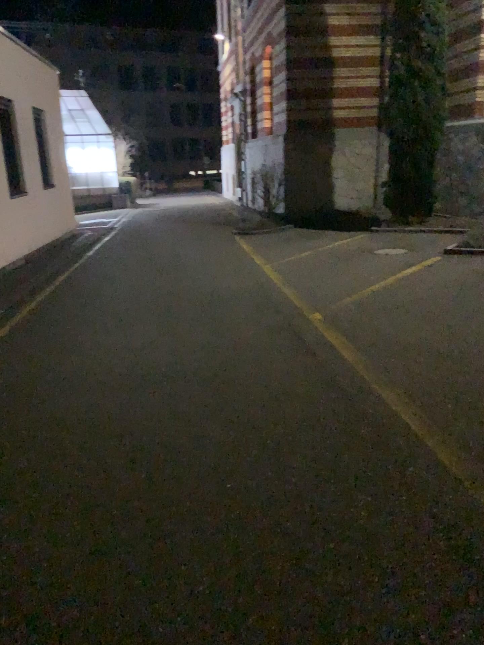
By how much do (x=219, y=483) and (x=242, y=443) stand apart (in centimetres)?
40

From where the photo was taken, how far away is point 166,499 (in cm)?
253

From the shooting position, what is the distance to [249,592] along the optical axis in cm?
196

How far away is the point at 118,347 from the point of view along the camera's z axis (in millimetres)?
4664

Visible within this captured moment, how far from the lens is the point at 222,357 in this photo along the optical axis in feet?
14.1

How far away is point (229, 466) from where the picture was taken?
2.78 m

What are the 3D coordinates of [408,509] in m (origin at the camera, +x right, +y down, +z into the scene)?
(0.73, 0.85, 2.33)

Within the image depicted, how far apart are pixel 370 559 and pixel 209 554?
64 cm

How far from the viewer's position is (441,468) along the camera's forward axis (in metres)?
2.56

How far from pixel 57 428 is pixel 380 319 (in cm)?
296

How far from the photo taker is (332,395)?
3.50 m

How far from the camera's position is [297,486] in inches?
101

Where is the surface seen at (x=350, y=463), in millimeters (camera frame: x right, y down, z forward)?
(555, 752, 2711)

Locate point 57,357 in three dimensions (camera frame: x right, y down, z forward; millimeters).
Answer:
(-1544, 358, 4512)

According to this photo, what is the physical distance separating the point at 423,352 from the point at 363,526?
83.9 inches

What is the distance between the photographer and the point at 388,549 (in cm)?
211

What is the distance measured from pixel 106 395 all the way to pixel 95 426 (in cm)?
45
